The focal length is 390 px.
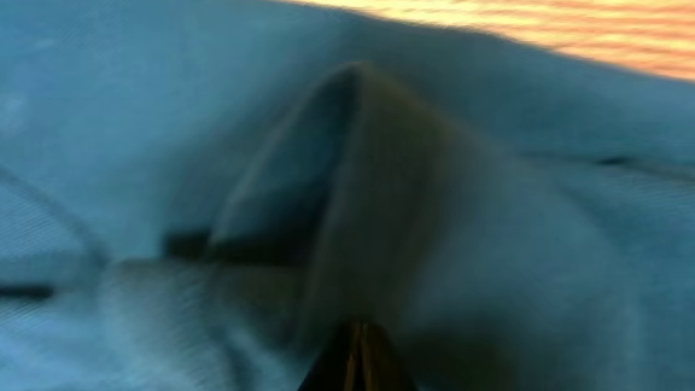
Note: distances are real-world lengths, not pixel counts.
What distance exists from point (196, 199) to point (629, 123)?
0.140 metres

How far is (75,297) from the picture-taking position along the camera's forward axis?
0.401 feet

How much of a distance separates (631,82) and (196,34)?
0.138 meters

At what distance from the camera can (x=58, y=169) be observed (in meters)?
0.129

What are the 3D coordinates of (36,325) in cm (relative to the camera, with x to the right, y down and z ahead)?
(-9.4, 3.9, 11.9)

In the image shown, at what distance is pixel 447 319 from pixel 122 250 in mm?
105

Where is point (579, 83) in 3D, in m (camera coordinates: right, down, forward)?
(0.073, -0.035, 0.121)

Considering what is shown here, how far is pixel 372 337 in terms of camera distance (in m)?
0.081

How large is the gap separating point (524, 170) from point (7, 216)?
0.543ft

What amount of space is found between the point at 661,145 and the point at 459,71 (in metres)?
0.070

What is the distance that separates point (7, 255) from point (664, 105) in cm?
21.3

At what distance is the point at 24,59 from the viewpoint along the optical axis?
12.8cm

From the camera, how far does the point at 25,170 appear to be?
0.129 meters

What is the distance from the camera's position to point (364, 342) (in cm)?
8.0

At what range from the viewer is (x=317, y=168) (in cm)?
12.3

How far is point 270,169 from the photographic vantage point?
4.80 inches

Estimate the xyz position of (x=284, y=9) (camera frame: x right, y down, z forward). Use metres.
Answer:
(-0.020, -0.058, 0.123)

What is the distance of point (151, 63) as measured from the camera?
124 mm
